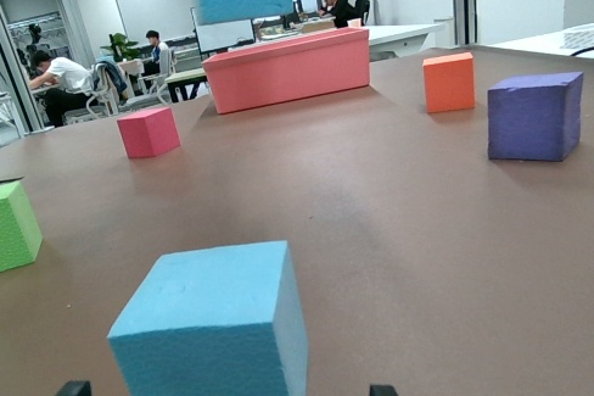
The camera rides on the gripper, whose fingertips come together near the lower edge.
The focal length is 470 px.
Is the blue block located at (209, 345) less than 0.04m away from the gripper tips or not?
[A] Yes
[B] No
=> [A] Yes
